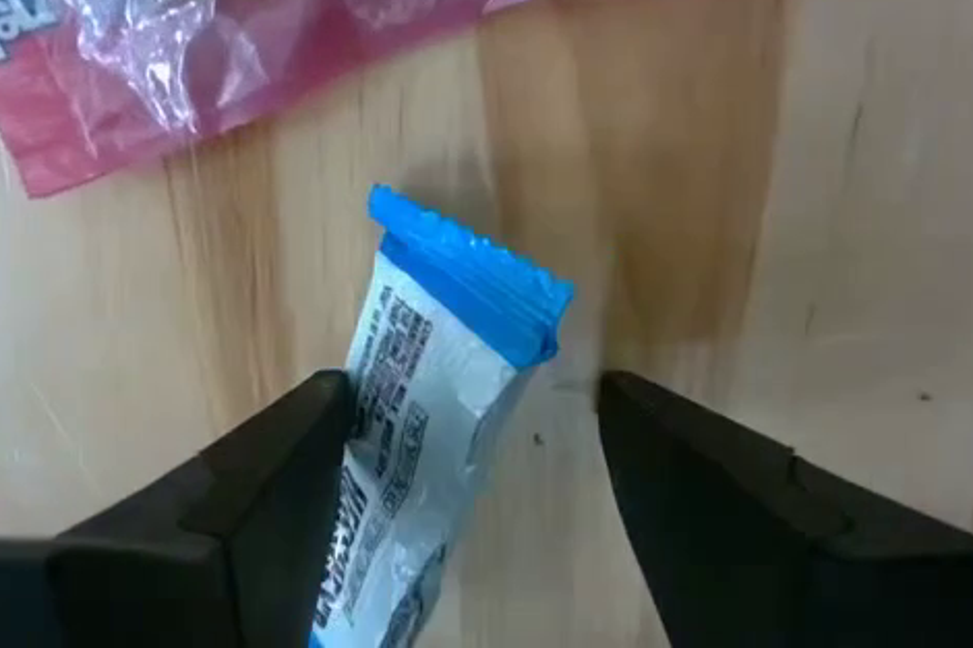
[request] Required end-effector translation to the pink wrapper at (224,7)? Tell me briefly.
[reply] I'd say 0.034 meters to the left, 0.059 meters up and 0.005 meters back.
